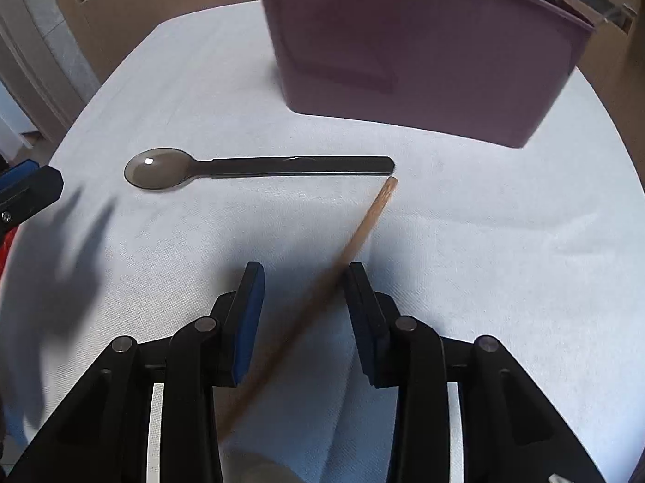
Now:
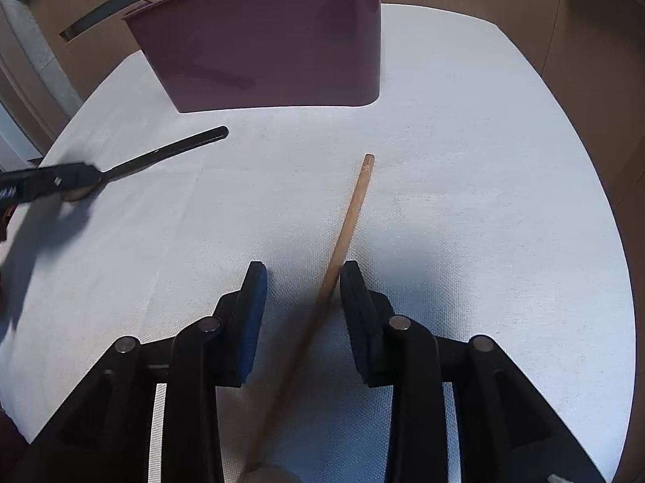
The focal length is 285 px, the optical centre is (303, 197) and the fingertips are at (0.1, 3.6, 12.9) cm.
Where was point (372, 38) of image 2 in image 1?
[555, 93]
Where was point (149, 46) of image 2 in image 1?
[286, 10]
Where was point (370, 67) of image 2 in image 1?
[538, 116]
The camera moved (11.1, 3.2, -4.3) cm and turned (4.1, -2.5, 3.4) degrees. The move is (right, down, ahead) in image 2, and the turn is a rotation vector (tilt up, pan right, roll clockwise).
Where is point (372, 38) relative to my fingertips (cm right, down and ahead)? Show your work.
In image 1: (555, 93)
Lens distortion: too large to triangulate
Estimated depth ≈ 15.0 cm
Right of the camera ≈ 4.2 cm
Down from the camera ≈ -9.7 cm
From the fingertips = (right, down, depth) - fingertips = (4.2, -9.7, 15.0) - (0.1, 3.6, 12.9) = (4.1, -13.3, 2.1) cm
Between the fingers? no
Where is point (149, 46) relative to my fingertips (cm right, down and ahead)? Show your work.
In image 1: (286, 10)
Lens distortion: too large to triangulate
Estimated depth ≈ 17.2 cm
Right of the camera ≈ -11.8 cm
Down from the camera ≈ -11.5 cm
From the fingertips = (right, down, depth) - fingertips = (-11.8, -11.5, 17.2) - (0.1, 3.6, 12.9) = (-11.9, -15.1, 4.3) cm
Between the fingers? no
